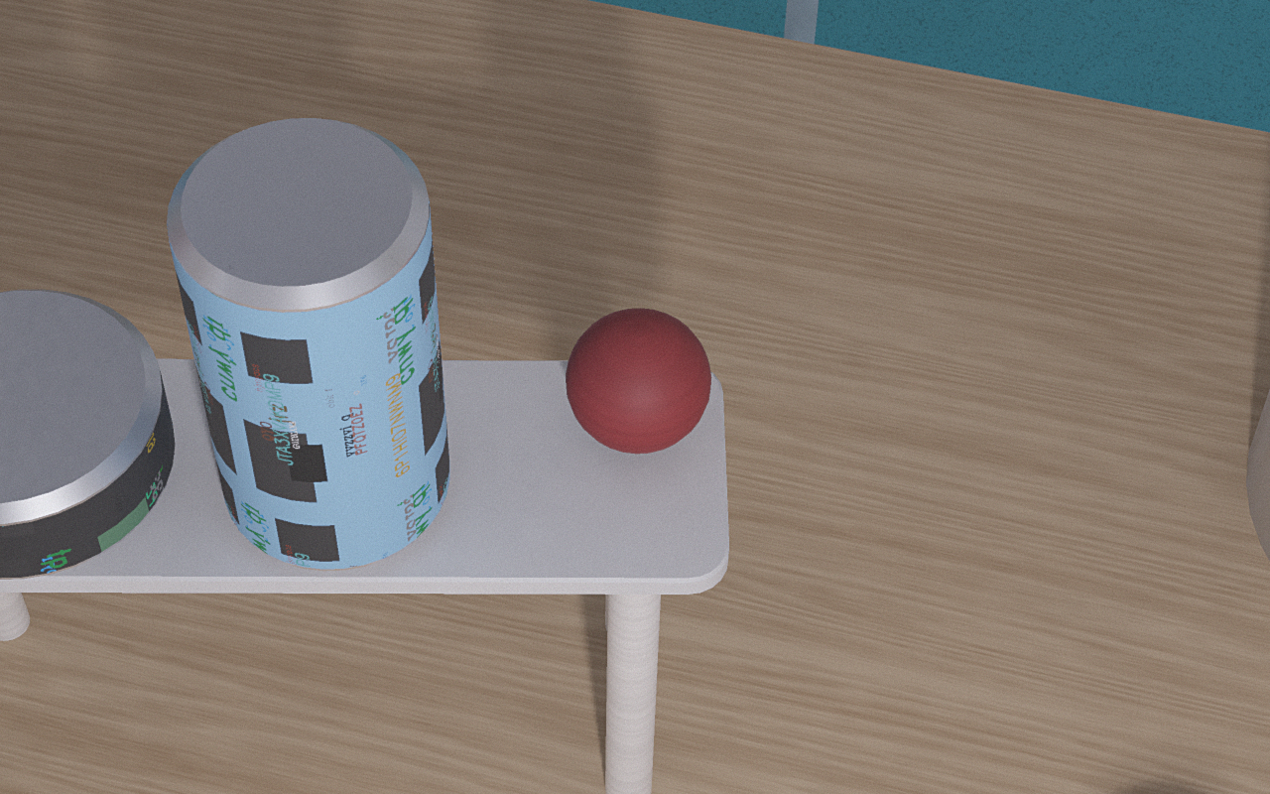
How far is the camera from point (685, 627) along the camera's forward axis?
0.801m

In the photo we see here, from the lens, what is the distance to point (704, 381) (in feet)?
2.153

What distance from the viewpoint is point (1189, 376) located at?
0.876 metres

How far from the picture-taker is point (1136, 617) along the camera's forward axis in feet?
2.647

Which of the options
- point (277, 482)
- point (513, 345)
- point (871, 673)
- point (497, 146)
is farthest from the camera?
point (497, 146)

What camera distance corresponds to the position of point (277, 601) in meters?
0.805

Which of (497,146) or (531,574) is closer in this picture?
(531,574)

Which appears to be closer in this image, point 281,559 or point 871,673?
point 281,559

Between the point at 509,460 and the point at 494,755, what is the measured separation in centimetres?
14.0

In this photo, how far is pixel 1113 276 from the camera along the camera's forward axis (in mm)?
907

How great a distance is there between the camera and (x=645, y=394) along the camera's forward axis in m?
0.645

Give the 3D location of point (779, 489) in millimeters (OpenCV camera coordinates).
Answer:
(53, 34, 839)

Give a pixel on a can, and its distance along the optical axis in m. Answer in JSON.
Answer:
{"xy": [316, 338], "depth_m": 0.563}

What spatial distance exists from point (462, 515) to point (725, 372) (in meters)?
0.233

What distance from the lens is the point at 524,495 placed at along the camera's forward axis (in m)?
0.666

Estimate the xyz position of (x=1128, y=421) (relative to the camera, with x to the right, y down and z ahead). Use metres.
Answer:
(0.187, 0.009, 0.862)

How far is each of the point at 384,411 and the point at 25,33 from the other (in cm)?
46.3

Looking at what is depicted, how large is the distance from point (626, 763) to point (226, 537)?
159mm
